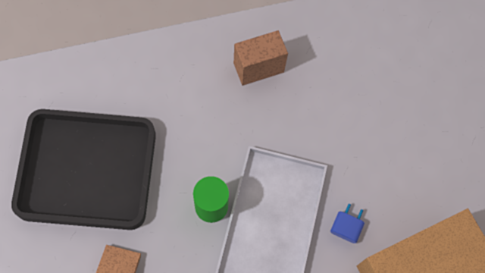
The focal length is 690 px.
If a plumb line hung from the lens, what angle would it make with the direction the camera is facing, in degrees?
19°.
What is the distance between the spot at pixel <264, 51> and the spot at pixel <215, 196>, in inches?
8.8 inches.
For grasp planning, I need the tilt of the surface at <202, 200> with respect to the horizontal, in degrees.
0°.
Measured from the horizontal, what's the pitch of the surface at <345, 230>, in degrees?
0°.
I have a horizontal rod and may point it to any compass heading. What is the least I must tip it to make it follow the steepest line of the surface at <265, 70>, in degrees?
90°.
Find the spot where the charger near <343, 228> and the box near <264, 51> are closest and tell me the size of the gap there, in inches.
8.8 inches.
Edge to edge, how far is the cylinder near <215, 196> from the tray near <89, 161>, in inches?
2.6 inches.
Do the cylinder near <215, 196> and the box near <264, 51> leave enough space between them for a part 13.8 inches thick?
No.
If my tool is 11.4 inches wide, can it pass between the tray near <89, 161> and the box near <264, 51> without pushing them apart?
No.
